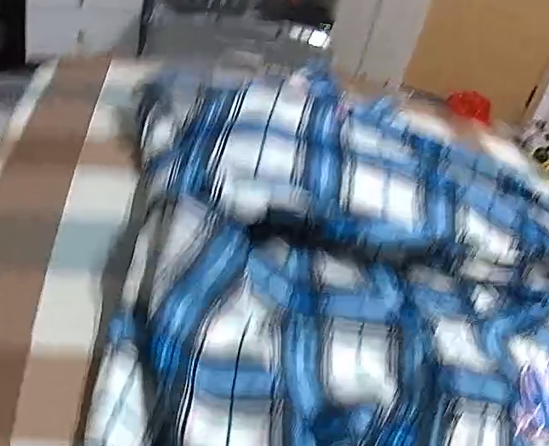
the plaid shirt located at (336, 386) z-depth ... 27.0 cm
